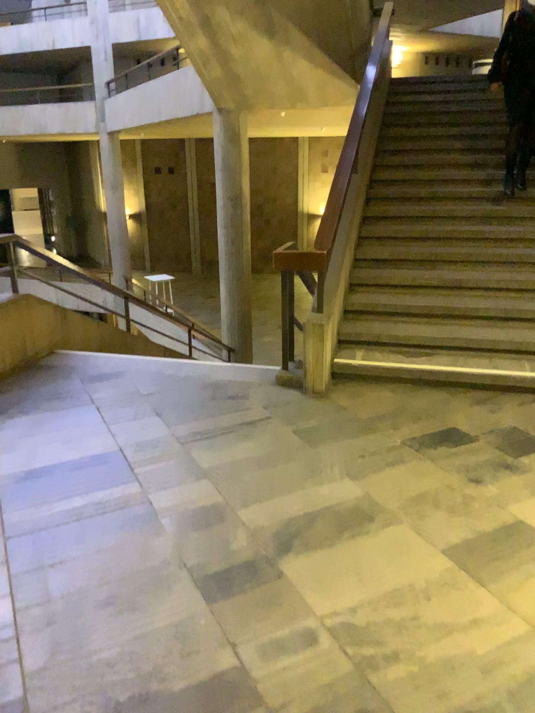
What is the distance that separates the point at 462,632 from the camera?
1916 mm

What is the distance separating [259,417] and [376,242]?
211 cm

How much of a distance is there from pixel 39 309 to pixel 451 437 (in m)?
3.19

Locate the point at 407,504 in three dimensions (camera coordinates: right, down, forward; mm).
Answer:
(626, 694, 2631)

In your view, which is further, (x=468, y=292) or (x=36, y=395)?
(x=468, y=292)

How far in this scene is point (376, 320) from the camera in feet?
14.6

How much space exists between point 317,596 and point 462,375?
2335 mm

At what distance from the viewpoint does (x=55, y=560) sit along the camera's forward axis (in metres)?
2.28

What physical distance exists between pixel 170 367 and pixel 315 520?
215 cm

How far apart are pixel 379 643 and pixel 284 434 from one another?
1544mm

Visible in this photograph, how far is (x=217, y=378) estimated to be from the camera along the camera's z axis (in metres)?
4.13

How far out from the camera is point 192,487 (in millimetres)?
2781

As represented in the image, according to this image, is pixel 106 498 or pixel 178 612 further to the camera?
pixel 106 498

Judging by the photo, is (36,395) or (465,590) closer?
(465,590)

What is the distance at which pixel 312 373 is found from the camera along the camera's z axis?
148 inches

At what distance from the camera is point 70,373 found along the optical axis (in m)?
4.34

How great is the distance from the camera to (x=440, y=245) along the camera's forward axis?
486cm

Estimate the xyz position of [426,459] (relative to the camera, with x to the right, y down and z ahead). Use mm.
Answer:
(820, 568, 3023)

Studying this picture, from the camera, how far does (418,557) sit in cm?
228

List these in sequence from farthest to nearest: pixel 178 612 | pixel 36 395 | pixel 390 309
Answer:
pixel 390 309 → pixel 36 395 → pixel 178 612

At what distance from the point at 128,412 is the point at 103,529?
4.07 feet

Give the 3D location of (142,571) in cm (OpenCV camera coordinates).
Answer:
(-47, 84, 222)

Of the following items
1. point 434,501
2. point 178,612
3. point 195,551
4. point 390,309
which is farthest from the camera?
point 390,309
